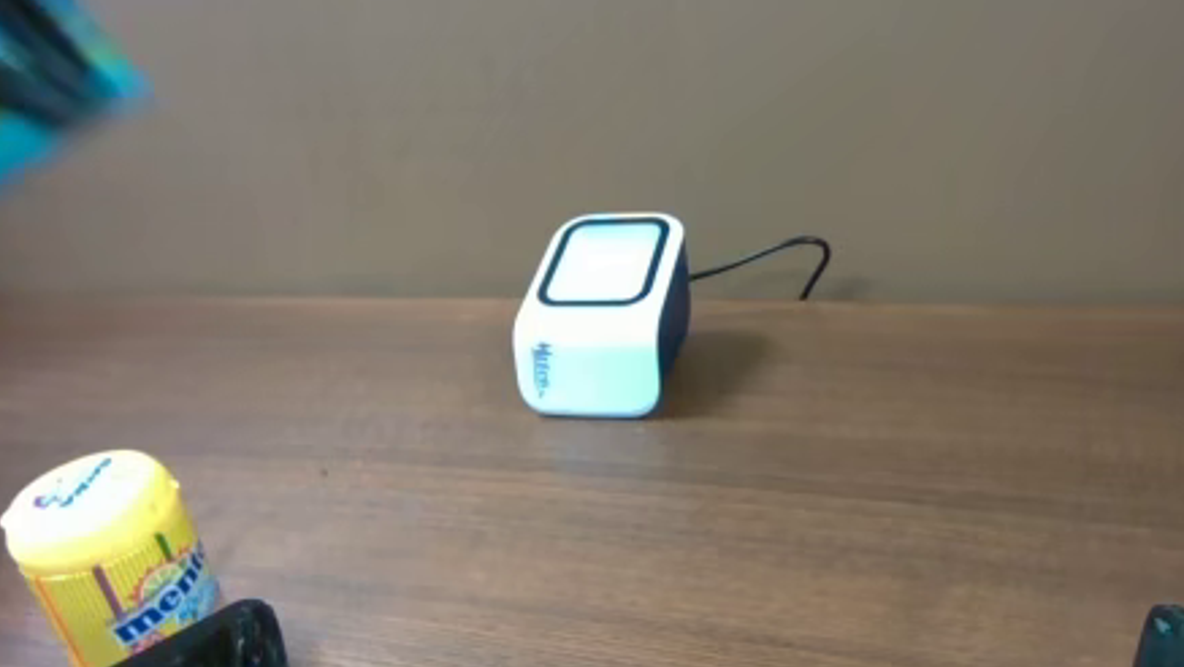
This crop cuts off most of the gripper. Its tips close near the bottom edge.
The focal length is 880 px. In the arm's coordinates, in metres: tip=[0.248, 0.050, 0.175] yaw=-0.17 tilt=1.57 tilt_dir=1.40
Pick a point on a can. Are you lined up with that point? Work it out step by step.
Can: at (107, 551)
Going straight down, the gripper lands: below the picture
Error right in the picture ≈ -0.235 m
Error up in the picture ≈ 0.181 m
Picture right, in the arm's axes = (cos(yaw), sin(yaw)) = (cos(-0.17), sin(-0.17)) = (0.986, -0.169)
Picture up, in the arm's axes = (-sin(yaw), cos(yaw)) = (0.169, 0.986)
Move = error right × picture right + error up × picture up = -0.235 × (0.986, -0.169) + 0.181 × (0.169, 0.986) = (-0.201, 0.218) m
New position = tip + move = (0.248, 0.050) + (-0.201, 0.218) = (0.047, 0.268) m
Length of the move = √((-0.201)² + 0.218²) = 0.297 m
Lined up (within 0.02 m)? 0.297 ≥ 0.02, so no
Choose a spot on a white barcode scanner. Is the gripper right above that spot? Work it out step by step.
White barcode scanner: at (600, 326)
Going straight down, the gripper lands: below the picture
Error right in the picture ≈ -0.079 m
Error up in the picture ≈ 0.385 m
Picture right, in the arm's axes = (cos(yaw), sin(yaw)) = (cos(-0.17), sin(-0.17)) = (0.986, -0.169)
Picture up, in the arm's axes = (-sin(yaw), cos(yaw)) = (0.169, 0.986)
Move = error right × picture right + error up × picture up = -0.079 × (0.986, -0.169) + 0.385 × (0.169, 0.986) = (-0.013, 0.393) m
New position = tip + move = (0.248, 0.050) + (-0.013, 0.393) = (0.235, 0.443) m
Length of the move = √((-0.013)² + 0.393²) = 0.393 m
Lined up (within 0.02 m)? 0.393 ≥ 0.02, so no
